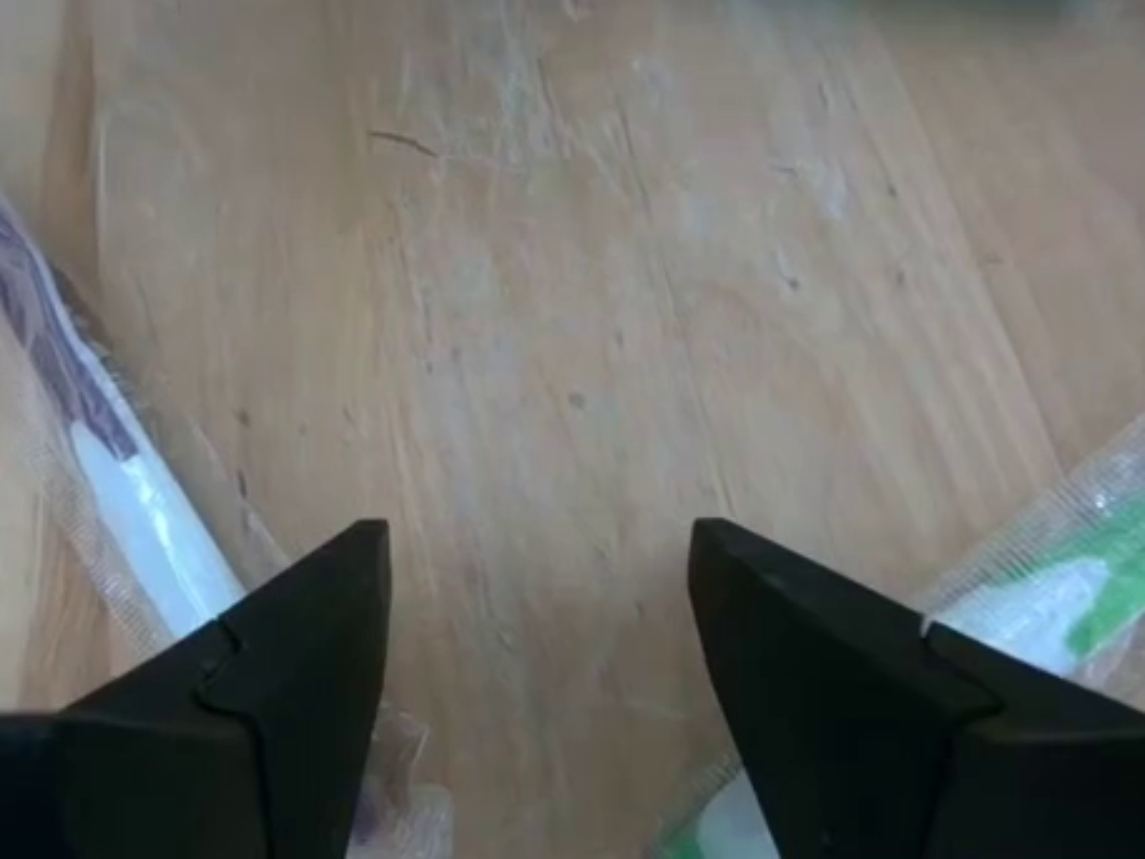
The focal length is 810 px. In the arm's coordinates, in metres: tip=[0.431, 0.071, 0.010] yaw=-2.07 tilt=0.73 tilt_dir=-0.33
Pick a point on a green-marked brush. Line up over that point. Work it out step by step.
Green-marked brush: at (1136, 558)
Spot straight below the gripper: (542, 556)
Error right in the image: about 0.079 m
Error up in the image: about -0.001 m
Image right, in the arm's axes = (cos(yaw), sin(yaw)) = (cos(-2.07), sin(-2.07)) = (-0.479, -0.878)
Image up, in the arm's axes = (-sin(yaw), cos(yaw)) = (0.878, -0.479)
Move = error right * image right + error up * image up = 0.079 * (-0.479, -0.878) + (-0.001) * (0.878, -0.479) = (-0.039, -0.069) m
Target = tip + move = (0.431, 0.071) + (-0.039, -0.069) = (0.392, 0.002) m
Length of the move = sqrt((-0.039)^2 + (-0.069)^2) = 0.079 m
Lined up already (within 0.02 m)? 0.079 >= 0.02, so no
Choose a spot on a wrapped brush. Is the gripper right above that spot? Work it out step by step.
Wrapped brush: at (31, 355)
Spot straight below the gripper: (542, 556)
Error right in the image: about -0.082 m
Error up in the image: about 0.034 m
Image right, in the arm's axes = (cos(yaw), sin(yaw)) = (cos(-2.07), sin(-2.07)) = (-0.479, -0.878)
Image up, in the arm's axes = (-sin(yaw), cos(yaw)) = (0.878, -0.479)
Move = error right * image right + error up * image up = -0.082 * (-0.479, -0.878) + 0.034 * (0.878, -0.479) = (0.069, 0.056) m
Target = tip + move = (0.431, 0.071) + (0.069, 0.056) = (0.500, 0.127) m
Length of the move = sqrt(0.069^2 + 0.056^2) = 0.089 m
Lined up (within 0.02 m)? 0.089 >= 0.02, so no
